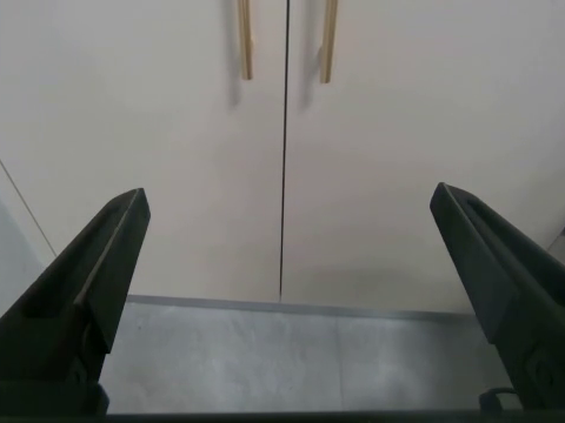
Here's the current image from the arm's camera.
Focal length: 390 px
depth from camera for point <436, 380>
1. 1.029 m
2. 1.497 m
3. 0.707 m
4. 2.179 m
3. 0.707 m
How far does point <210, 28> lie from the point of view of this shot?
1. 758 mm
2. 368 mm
2. 368 mm
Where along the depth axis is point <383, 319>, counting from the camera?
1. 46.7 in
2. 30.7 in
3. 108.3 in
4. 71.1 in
2. 30.7 in
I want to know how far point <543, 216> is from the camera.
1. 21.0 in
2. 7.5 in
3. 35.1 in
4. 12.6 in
1. 21.0 in
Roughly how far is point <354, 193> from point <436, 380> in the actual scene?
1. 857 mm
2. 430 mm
2. 430 mm
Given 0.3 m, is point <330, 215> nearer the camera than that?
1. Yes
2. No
2. No
